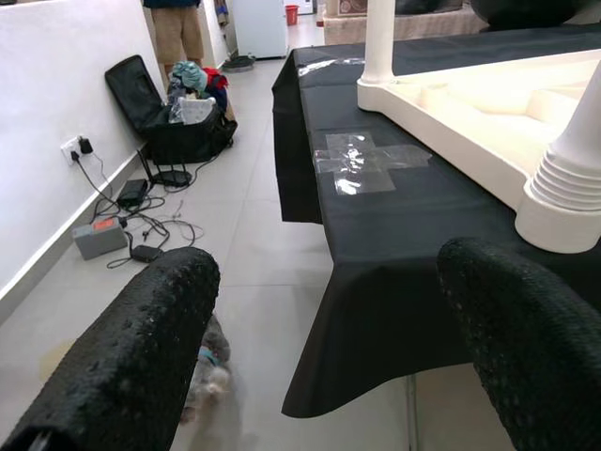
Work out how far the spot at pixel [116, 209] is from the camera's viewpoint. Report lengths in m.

1.661 metres

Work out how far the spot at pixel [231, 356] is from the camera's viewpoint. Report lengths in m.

1.038 metres

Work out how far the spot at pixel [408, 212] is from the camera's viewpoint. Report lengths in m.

0.327 metres

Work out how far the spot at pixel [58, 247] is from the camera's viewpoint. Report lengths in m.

1.416 metres

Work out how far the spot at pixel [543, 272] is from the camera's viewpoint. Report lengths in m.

0.073 metres

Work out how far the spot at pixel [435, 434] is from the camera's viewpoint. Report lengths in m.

0.842 metres

